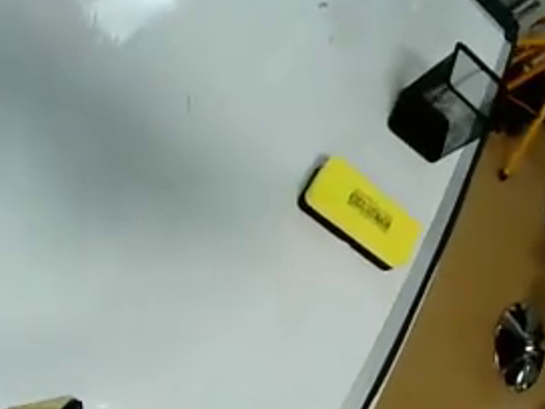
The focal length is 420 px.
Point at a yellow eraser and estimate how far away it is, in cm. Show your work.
Location: (341, 197)
Edges: (313, 177), (412, 251)
Size in the image = √((412 − 313)² + (251 − 177)²) = 124 px
Real size ≈ 11.2 cm
Depth = focal length × real size / size in the image = 420 × 11.2 / 124 = 37.9 cm
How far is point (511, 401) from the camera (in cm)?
150.9
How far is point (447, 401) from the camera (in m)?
1.355
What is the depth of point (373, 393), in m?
0.352
